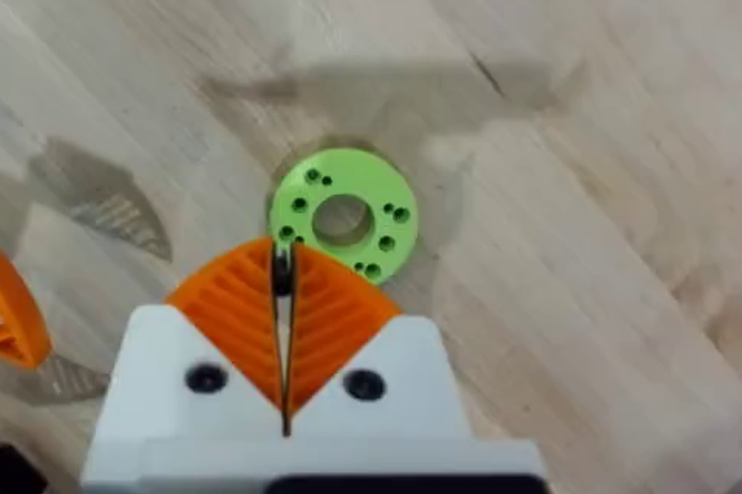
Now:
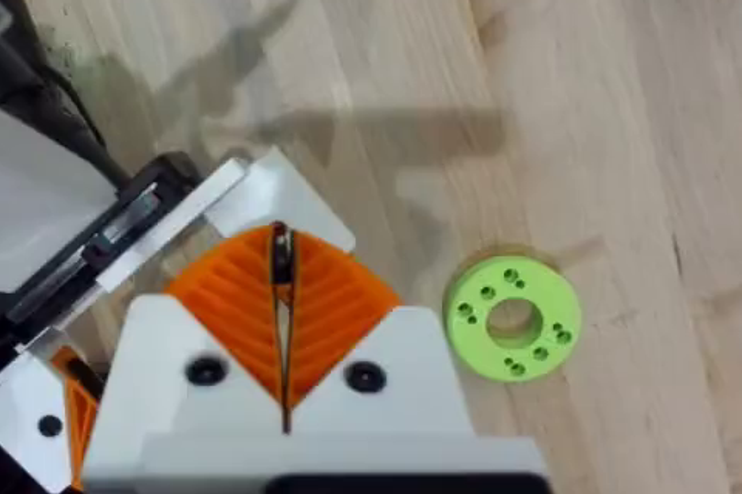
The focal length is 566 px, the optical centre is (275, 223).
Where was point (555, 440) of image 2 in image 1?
[462, 323]
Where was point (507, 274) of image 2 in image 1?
[310, 175]
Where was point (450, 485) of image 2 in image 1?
on the gripper
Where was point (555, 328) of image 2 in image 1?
[387, 209]
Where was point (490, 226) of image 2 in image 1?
[277, 133]
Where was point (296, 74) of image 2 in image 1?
[4, 71]
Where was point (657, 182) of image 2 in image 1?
[424, 5]
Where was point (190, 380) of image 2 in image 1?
on the gripper
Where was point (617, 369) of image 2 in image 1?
[487, 222]
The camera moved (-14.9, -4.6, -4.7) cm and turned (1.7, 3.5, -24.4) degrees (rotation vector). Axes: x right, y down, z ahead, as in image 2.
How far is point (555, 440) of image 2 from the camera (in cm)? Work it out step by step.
Match in image 1: (462, 323)
Lens distortion: small
Without the rotation = (462, 323) rotated by (-1.7, -3.5, 24.4) degrees = (366, 399)
Shift in x = 366 - 555 = -189 px
Pixels from centre = 366 - 275 = 91 px
Depth = (focal length * move right - pixels from centre * move ahead) / shift = (566 * (-14.9) - 91 * (-4.7)) / (-189) = (-8433.4 - (-427.7)) / (-189) = -8005.7 / (-189) = 42.4 cm
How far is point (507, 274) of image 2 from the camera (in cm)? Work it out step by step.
Match in image 1: (310, 175)
Lens distortion: small
Without the rotation = (310, 175) rotated by (-1.7, -3.5, 24.4) degrees = (289, 203)
Shift in x = 289 - 507 = -218 px
Pixels from centre = 289 - 275 = 14 px
Depth = (focal length * move right - pixels from centre * move ahead) / shift = (566 * (-14.9) - 14 * (-4.7)) / (-218) = (-8433.4 - (-65.8)) / (-218) = -8367.6 / (-218) = 38.4 cm
